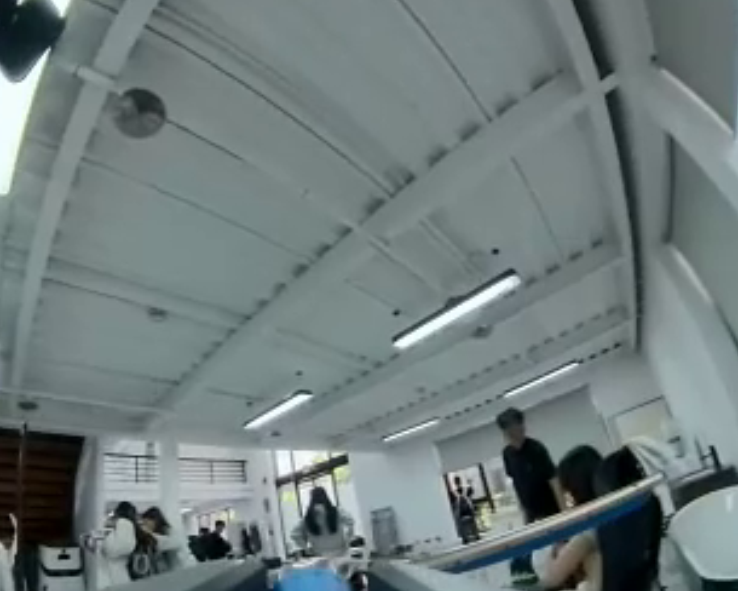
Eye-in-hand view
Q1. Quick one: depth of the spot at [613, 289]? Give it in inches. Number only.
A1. 149.9

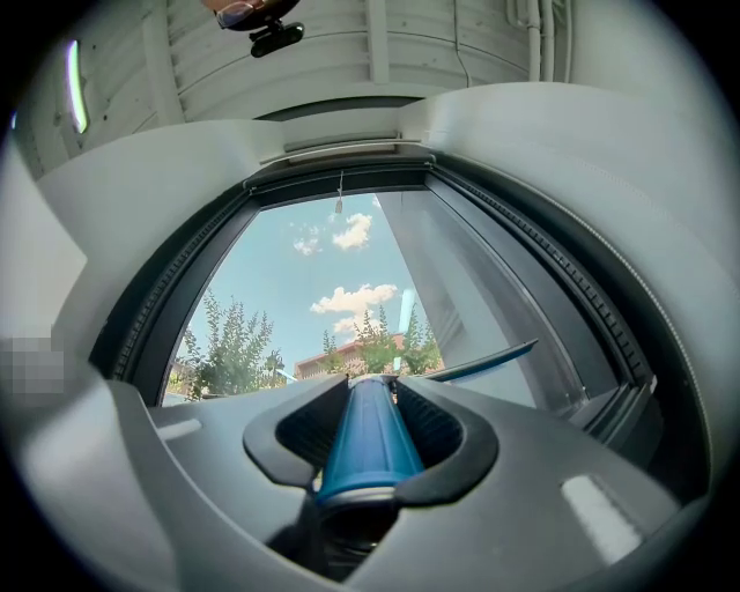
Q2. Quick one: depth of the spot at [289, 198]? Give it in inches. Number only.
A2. 22.1

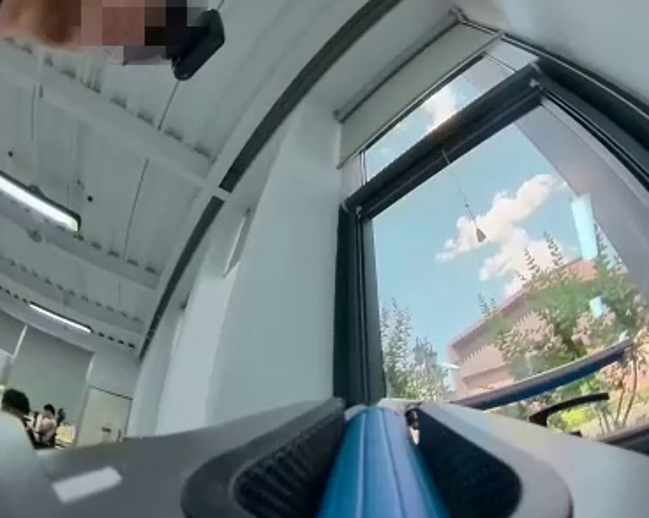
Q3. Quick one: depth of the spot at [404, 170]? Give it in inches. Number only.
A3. 29.2

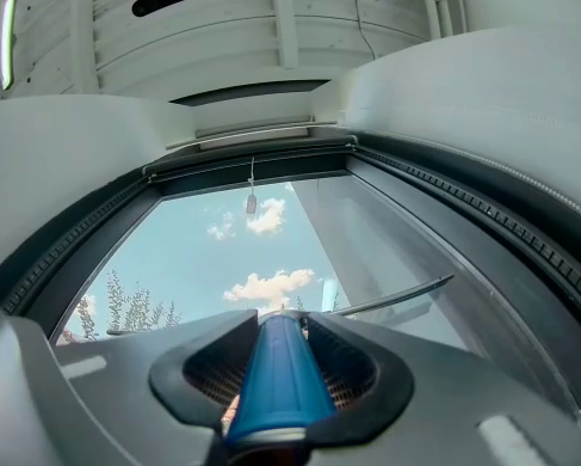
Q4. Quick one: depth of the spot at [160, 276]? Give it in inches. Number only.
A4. 11.8

